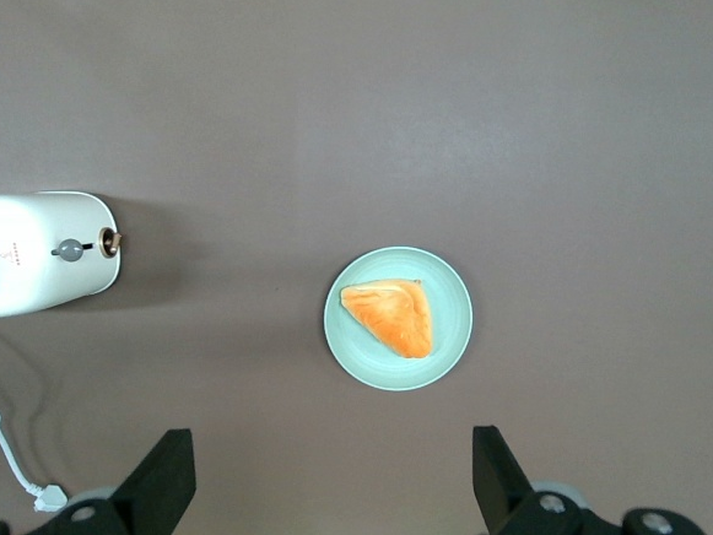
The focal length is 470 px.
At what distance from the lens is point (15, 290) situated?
0.489m

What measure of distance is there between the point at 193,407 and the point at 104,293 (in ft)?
0.656

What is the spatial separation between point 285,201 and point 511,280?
1.070 feet

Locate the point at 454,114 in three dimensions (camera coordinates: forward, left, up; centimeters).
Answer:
(61.7, -13.0, 20.2)

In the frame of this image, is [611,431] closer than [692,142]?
No

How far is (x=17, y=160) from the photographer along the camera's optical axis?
2.060 feet

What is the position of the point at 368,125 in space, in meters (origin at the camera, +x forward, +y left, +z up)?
(0.620, -0.016, 0.187)

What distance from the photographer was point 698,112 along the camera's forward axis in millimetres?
615

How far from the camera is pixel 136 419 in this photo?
0.679 m

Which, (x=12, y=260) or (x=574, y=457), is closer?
(x=12, y=260)

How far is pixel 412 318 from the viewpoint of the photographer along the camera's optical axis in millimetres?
617

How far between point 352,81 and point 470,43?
161 mm

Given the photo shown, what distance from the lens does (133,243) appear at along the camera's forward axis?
64.3 cm

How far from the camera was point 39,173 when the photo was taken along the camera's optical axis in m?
0.630

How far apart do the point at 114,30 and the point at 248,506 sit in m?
0.679

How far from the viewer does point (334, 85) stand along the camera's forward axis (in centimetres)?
61.3

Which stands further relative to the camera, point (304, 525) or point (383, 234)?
point (304, 525)

